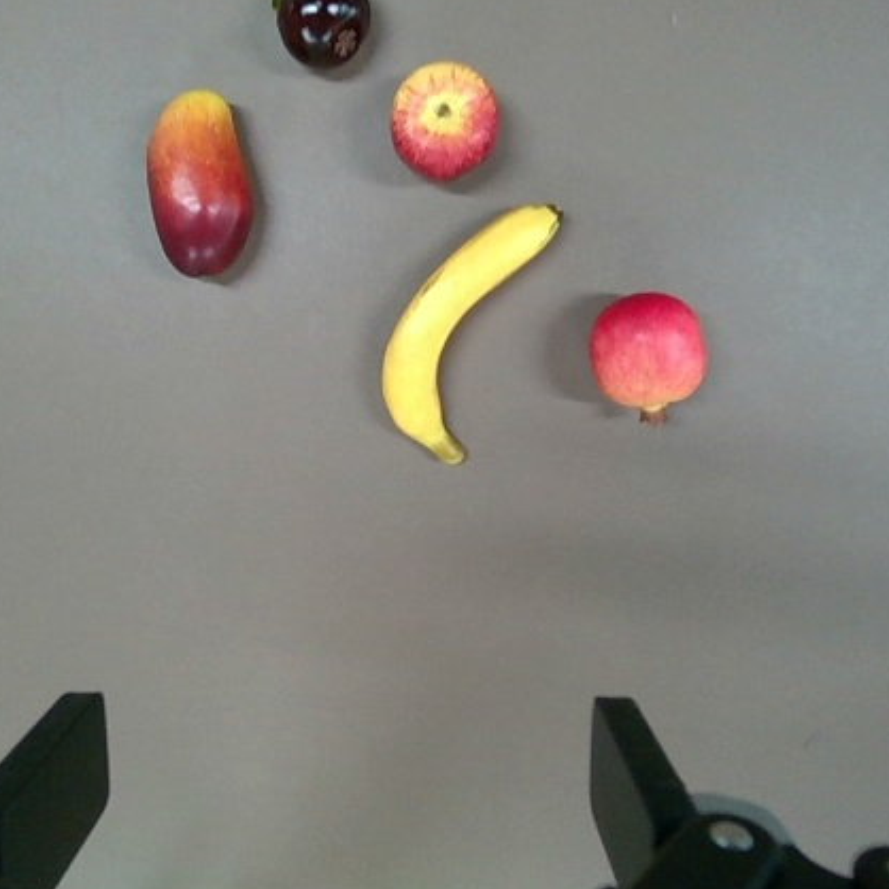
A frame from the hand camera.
Q: If the robot picked up the banana, would it need to carry it left or right to reach the glossy dark fruit @ (324, 5)?
A: left
Q: Does the apple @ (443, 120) have a width smaller than 42 mm? Answer yes or no.
A: no
Q: Down or up in the picture: which way must the banana go to end up at the glossy dark fruit @ (324, 5)?
A: up
Q: How do I get the apple @ (443, 120) to the location of the glossy dark fruit @ (324, 5)? Answer in camera directions: left/right, up/down, forward/back. (in millimetres) Roughly is fine.
A: 74 to the left; 73 up; 1 forward
